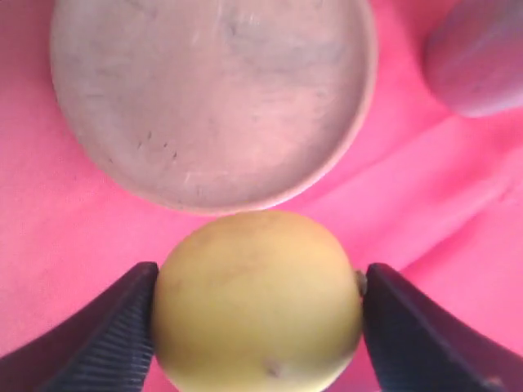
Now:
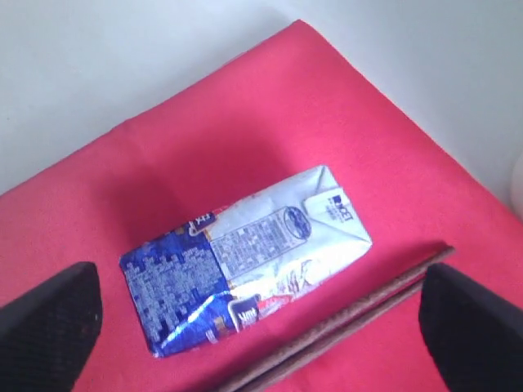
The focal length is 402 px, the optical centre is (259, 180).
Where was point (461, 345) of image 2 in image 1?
on the gripper
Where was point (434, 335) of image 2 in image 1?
on the gripper
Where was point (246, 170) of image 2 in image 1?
out of view
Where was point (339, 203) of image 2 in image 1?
out of view
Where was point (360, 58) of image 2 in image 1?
out of view
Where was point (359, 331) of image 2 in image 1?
out of view
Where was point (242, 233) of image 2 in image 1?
out of view
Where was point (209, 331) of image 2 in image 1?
out of view
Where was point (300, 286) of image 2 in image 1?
out of view
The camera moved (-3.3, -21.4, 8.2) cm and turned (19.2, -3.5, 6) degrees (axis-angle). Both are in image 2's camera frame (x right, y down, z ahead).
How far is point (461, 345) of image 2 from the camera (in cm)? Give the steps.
In image 1: it moves with the camera, so can't triangulate
Estimated depth ≈ 9.9 cm
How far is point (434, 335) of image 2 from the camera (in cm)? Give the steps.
In image 1: it moves with the camera, so can't triangulate
Estimated depth ≈ 11.2 cm
